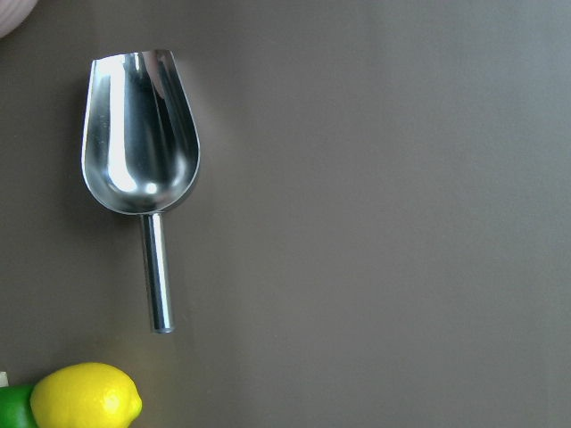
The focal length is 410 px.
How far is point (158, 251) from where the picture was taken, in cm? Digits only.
32.5
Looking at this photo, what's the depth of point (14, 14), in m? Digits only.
0.331
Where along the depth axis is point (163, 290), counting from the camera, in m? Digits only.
0.322
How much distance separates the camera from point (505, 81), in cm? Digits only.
35.7
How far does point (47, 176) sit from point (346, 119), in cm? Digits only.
27.2
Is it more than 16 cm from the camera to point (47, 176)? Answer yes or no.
yes
